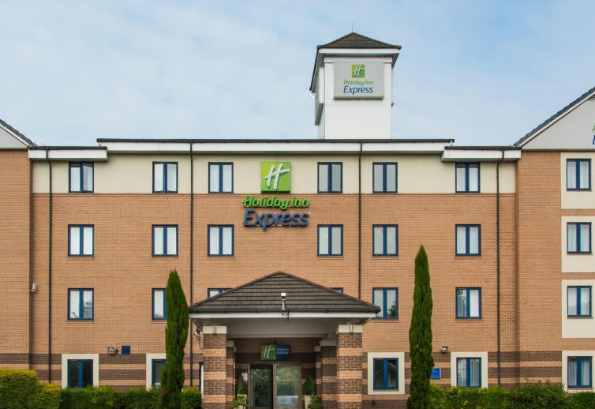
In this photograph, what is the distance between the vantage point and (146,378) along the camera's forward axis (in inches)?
1446

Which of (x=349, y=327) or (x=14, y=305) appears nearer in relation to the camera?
(x=349, y=327)

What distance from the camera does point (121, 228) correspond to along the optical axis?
3733cm

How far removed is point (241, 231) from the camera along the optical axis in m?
37.7

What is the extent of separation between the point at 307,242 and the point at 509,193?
9.51 m

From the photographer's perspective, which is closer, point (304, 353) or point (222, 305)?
point (222, 305)

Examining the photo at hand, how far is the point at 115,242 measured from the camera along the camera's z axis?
3730 cm

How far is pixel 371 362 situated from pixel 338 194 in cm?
763

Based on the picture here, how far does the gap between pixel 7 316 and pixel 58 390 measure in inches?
173

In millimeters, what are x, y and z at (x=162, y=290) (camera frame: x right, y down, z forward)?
(-6063, 3870, 37331)

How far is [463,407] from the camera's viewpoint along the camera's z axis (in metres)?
35.3

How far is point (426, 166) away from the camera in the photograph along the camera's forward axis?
38.3 metres

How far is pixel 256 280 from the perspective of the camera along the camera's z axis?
99.6 ft

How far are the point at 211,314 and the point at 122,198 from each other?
11.1 m

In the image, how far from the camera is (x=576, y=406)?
117 ft

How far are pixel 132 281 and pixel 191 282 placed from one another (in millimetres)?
2609

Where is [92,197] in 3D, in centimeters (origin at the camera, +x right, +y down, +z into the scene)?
(-922, -30, 3736)

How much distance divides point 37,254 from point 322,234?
12784mm

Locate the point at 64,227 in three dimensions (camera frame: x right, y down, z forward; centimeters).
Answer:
(-1045, 104, 3721)

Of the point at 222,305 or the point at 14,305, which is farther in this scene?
the point at 14,305

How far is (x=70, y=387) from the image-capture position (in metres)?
36.4
